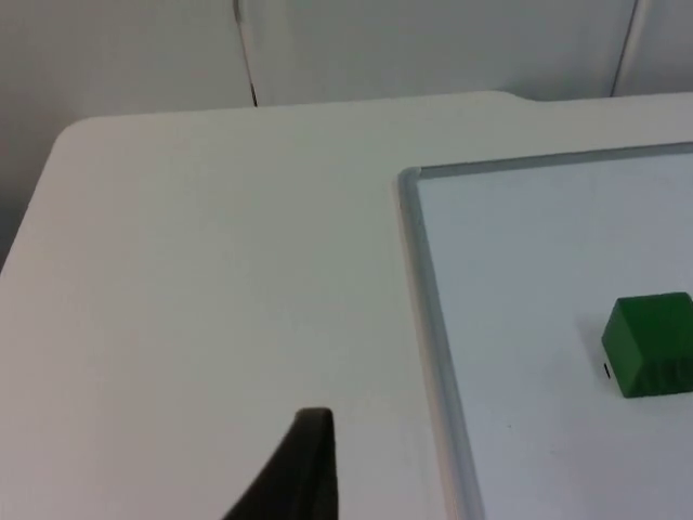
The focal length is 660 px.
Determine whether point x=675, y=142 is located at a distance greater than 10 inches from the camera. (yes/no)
Yes
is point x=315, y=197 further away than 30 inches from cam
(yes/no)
No
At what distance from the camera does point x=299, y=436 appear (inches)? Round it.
4 inches
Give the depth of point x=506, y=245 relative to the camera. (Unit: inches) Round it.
22 inches
